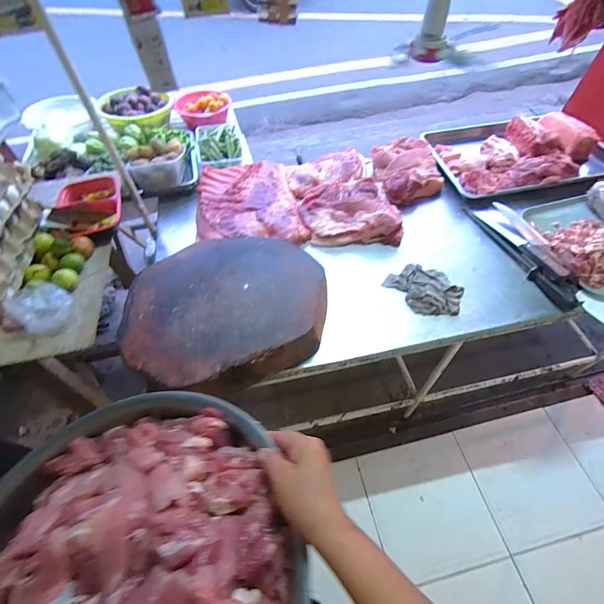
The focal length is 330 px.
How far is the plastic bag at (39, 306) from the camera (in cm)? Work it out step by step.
Endpoints: (3, 308), (74, 308)
Real span ≈ 13.7 cm
Apparent span = 74 - 3 = 71 px
Distance = focal length * real span / apparent span = 330 * 13.7 / 71 = 63.7 cm
